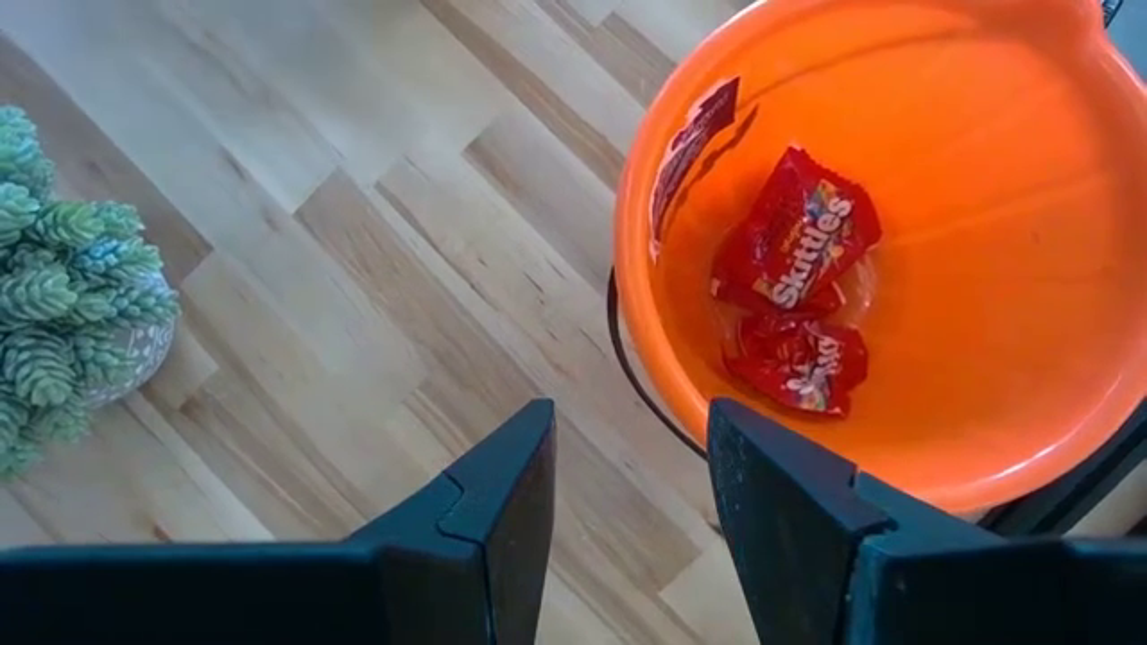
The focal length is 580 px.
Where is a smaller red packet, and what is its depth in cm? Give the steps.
Position in the image: (802, 361)
Endpoints: (740, 351), (865, 377)
Apparent span = sqrt((865 - 740)**2 + (377 - 351)**2) = 128 px
Actual span ~ 5.7 cm
Distance from the camera = focal length * actual span / apparent span = 580 * 5.7 / 128 = 25.8 cm
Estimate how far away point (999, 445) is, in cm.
18.0
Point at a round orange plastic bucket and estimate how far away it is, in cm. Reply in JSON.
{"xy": [965, 101], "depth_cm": 20.3}
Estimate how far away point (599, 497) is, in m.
0.309
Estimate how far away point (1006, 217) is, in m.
0.218
